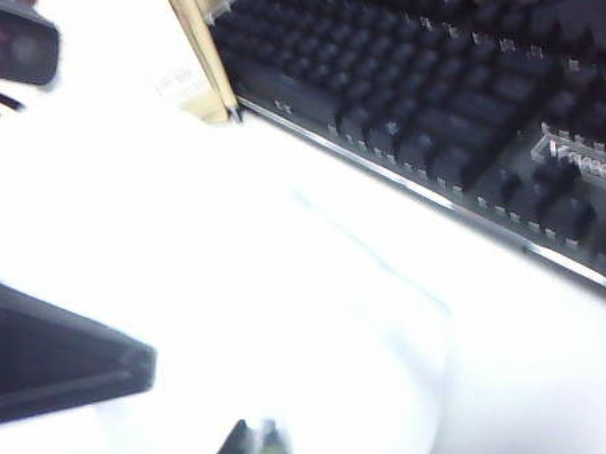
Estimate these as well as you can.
(1) Depth of the point at (487, 381) from the viewer in cm? Leave out the unit.
Solution: 28.0
(2) Camera distance of the point at (468, 22) in cm? Leave out the unit.
Solution: 37.8
(3) What's the range from the camera to the point at (369, 22) in cm? Leave out the unit.
Solution: 40.7
(4) depth of the point at (290, 18)
I need it in cm. Leave out the unit.
Solution: 44.5
(5) What is the Euclidean distance between the point at (290, 18) and the point at (115, 32) in cm? Leave out the unit.
Solution: 12.6
(6) Find the depth of the point at (300, 63). I need it in cm. Leave out the unit.
Solution: 40.8
(7) How much distance separates the camera from the point at (115, 32) in cm? Leave out the unit.
Solution: 40.2
